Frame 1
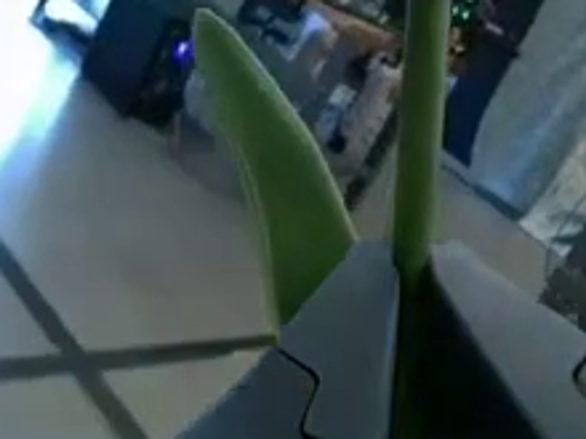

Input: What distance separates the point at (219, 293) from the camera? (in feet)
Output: The distance between the lens and the point at (219, 293) is 9.0 ft.
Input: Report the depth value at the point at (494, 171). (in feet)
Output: The camera is separated from the point at (494, 171) by 17.8 ft.
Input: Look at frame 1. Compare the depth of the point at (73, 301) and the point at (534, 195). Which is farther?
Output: Of the point at (73, 301) and the point at (534, 195), the one sitting further away is the point at (534, 195).
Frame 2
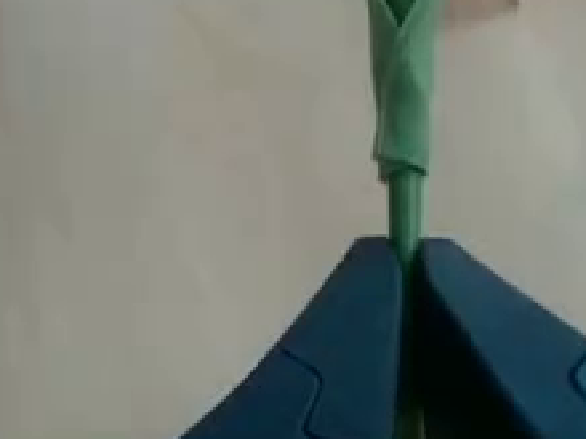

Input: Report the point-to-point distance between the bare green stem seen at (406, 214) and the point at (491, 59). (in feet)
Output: Between the bare green stem seen at (406, 214) and the point at (491, 59), the distance is 0.3 ft.
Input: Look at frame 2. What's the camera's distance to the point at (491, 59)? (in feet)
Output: The point at (491, 59) has a depth from the camera of 0.6 ft.
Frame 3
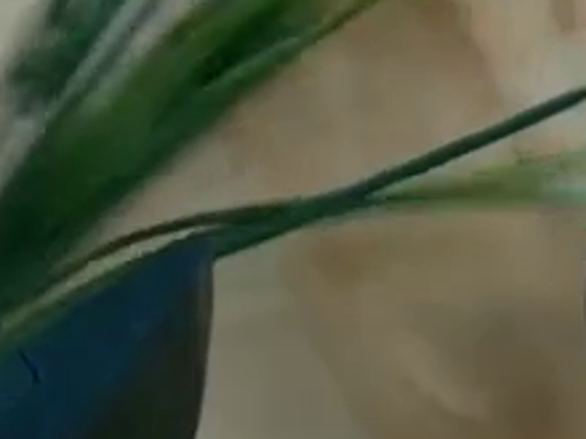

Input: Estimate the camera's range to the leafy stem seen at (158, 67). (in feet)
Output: The distance from the camera to the leafy stem seen at (158, 67) is 0.5 ft.
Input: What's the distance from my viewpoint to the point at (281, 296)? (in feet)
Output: The z-distance from the camera to the point at (281, 296) is 0.4 ft.
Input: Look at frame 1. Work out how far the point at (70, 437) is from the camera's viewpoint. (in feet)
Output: The point at (70, 437) sits 6.2 ft from the camera.
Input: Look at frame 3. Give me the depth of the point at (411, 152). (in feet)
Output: The depth of the point at (411, 152) is 0.4 ft.
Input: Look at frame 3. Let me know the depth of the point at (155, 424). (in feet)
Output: The distance between the camera and the point at (155, 424) comes out to 0.3 ft.
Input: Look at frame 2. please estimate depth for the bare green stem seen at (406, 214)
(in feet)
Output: The camera is separated from the bare green stem seen at (406, 214) by 0.3 ft.
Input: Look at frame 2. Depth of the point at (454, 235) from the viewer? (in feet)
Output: The depth of the point at (454, 235) is 0.6 ft.
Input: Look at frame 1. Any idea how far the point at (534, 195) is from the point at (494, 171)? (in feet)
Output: Straight-line distance, the point at (534, 195) to the point at (494, 171): 1.0 ft.
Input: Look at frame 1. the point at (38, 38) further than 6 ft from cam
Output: Yes
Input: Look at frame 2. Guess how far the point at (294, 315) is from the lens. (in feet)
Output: The camera is separated from the point at (294, 315) by 0.6 ft.
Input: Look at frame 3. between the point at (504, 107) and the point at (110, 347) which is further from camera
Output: Of the two, the point at (504, 107) and the point at (110, 347), the farther is the point at (504, 107).
